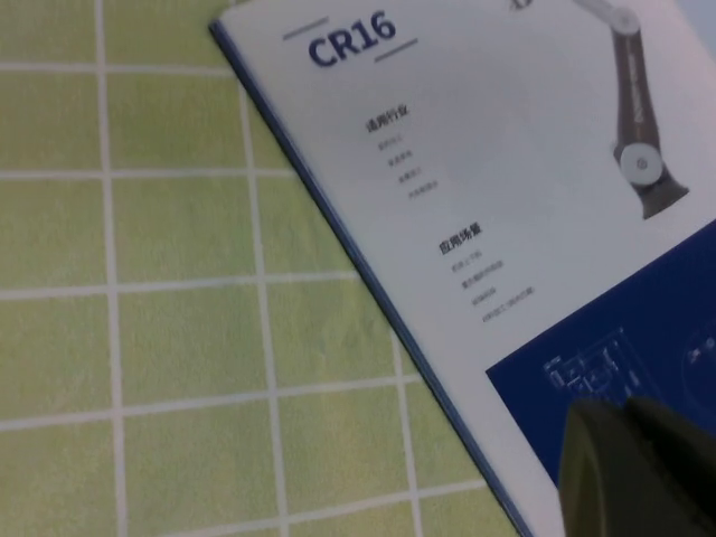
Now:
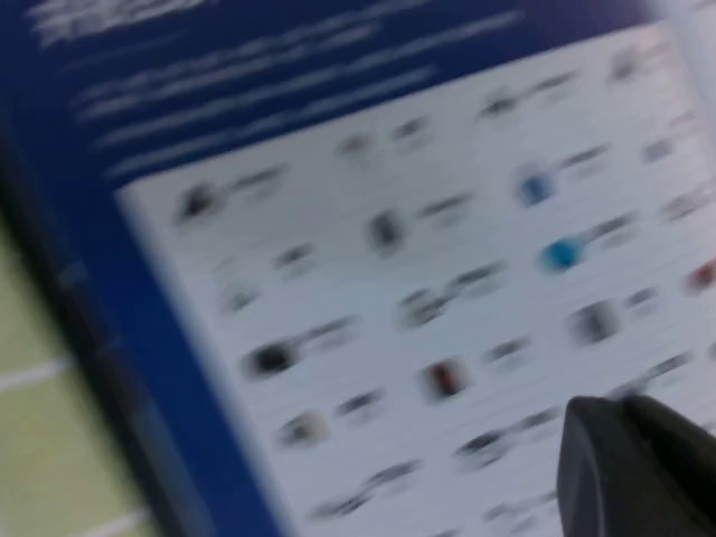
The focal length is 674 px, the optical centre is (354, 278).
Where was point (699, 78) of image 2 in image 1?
out of view
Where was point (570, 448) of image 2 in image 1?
on the gripper
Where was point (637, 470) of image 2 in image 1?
on the gripper
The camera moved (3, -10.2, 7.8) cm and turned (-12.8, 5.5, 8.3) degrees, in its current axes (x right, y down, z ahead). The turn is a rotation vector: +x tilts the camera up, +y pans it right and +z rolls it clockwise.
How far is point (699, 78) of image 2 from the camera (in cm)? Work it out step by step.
In image 1: out of view, so can't triangulate
Depth ≈ 24.1 cm
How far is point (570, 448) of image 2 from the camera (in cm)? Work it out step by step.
In image 1: it moves with the camera, so can't triangulate
Depth ≈ 11.3 cm
